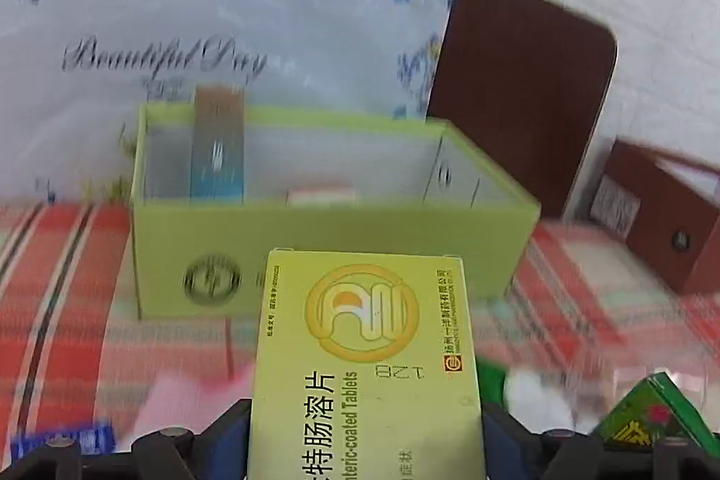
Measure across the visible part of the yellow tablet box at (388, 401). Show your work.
True size ≈ 6.4 cm
Endpoints: (251, 406), (479, 399)
Size in the image = sqrt((479 - 251)^2 + (406 - 399)^2) = 228 px
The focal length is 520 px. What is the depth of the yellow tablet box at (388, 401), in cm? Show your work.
Depth = focal length * true size / size in the image = 520 * 6.4 / 228 = 14.6 cm
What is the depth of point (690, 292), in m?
0.49
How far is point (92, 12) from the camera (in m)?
0.33
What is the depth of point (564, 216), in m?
0.62
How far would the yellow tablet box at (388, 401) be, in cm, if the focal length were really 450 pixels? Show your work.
Depth = focal length * true size / size in the image = 450 * 6.4 / 228 = 12.6 cm
